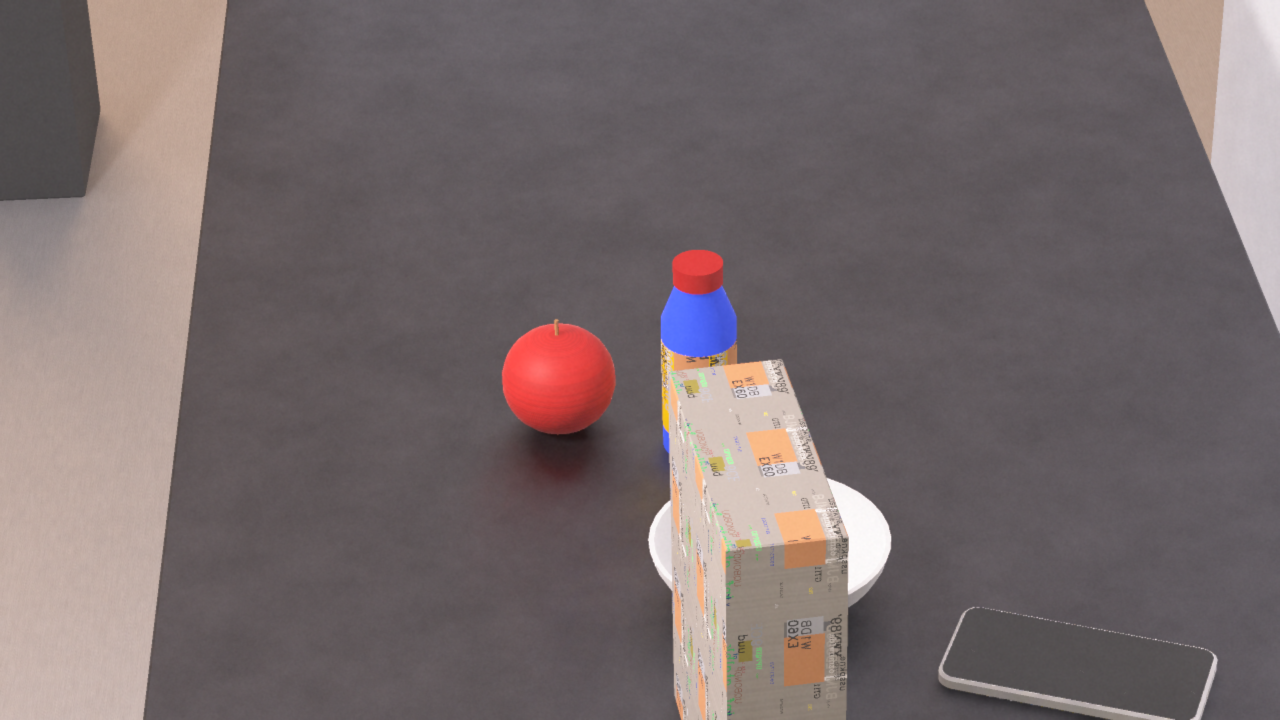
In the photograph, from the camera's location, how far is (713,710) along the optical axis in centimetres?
166.9

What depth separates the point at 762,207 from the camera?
2.267 metres

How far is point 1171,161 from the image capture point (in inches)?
90.90

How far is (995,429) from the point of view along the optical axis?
203.2 cm

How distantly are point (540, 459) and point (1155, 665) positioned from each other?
411 millimetres

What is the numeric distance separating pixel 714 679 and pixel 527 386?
1.283 feet

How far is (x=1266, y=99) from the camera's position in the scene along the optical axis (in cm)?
272.5

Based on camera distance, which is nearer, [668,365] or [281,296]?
[668,365]

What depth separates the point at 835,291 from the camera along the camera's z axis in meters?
2.172

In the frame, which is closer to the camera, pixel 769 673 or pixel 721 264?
pixel 769 673

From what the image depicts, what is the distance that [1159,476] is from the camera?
6.514 feet

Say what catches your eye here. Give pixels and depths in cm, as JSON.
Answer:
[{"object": "box", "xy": [753, 552], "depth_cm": 157.3}]

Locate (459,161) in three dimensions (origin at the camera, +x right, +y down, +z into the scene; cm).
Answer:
(-12.7, -14.0, 233.1)

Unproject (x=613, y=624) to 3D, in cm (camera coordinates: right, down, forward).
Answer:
(-1.5, 15.0, 187.4)

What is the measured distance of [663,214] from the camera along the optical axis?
7.421 ft

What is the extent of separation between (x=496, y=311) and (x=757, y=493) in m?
0.580

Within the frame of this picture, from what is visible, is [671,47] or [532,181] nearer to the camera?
[532,181]

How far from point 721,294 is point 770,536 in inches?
15.93
